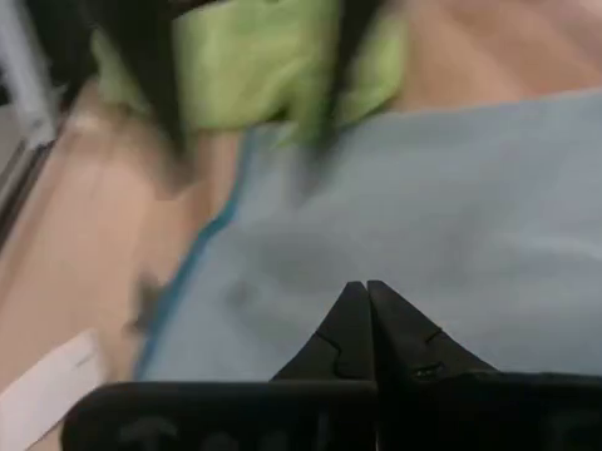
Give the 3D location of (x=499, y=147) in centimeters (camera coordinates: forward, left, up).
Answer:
(19.5, -9.7, 3.8)

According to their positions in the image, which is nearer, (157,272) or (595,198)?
(595,198)

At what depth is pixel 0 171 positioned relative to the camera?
12.88 inches

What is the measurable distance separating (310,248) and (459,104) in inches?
4.76

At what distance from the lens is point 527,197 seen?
0.171m

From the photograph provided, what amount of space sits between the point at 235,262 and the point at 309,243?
0.036 metres

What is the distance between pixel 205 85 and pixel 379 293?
0.249 m

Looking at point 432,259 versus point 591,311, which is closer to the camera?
point 591,311

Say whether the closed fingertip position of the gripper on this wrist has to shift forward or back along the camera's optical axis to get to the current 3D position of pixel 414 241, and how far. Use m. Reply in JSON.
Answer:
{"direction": "forward", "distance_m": 0.064}

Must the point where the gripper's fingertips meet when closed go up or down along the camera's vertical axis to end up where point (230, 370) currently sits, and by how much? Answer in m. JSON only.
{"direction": "down", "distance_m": 0.036}

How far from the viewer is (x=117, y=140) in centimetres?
30.6

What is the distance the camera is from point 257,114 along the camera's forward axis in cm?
26.6

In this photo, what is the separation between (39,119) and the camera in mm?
336

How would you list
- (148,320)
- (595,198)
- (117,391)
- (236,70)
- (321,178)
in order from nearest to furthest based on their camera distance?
(117,391) → (595,198) → (148,320) → (321,178) → (236,70)

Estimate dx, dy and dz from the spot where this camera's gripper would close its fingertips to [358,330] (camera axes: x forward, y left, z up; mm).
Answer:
(-33, 5, 0)

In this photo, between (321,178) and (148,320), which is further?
(321,178)

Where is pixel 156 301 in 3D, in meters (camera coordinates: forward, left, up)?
(0.192, 0.067, -0.035)

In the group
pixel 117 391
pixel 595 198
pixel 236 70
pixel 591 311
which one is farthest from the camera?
pixel 236 70

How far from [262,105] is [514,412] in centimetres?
25.0

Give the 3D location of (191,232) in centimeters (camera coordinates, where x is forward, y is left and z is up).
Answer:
(21.6, 5.7, -0.4)

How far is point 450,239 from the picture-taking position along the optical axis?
0.168 meters

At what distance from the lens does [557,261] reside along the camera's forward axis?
149mm

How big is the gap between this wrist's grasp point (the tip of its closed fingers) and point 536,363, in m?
0.069

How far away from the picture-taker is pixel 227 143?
0.262m

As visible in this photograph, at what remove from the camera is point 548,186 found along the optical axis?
0.172 metres

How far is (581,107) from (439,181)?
0.083m
